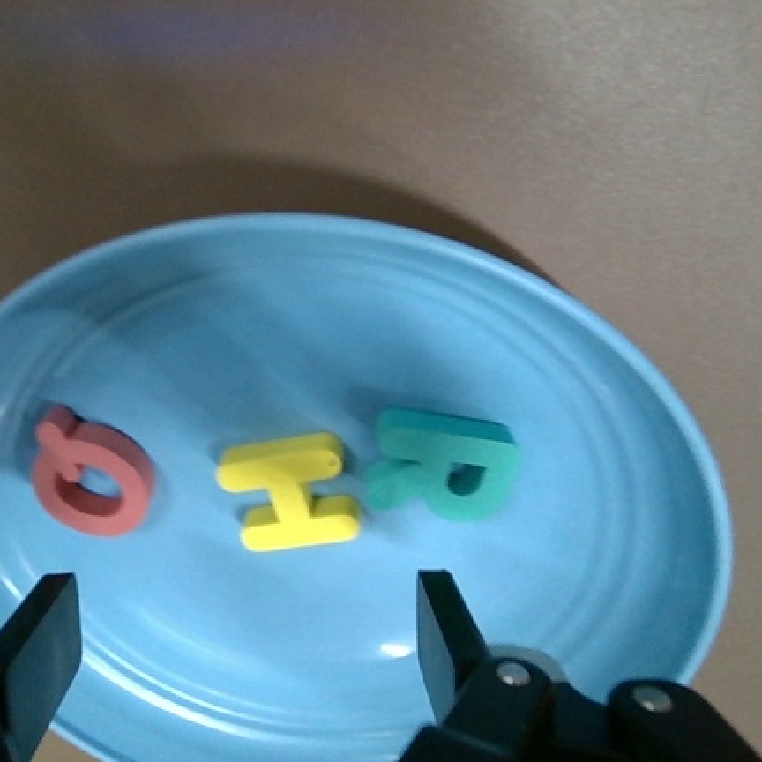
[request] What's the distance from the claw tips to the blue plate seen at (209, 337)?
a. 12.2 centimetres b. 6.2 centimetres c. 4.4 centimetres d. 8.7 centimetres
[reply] b. 6.2 centimetres
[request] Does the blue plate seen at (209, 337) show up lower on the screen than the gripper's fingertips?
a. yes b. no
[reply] b. no
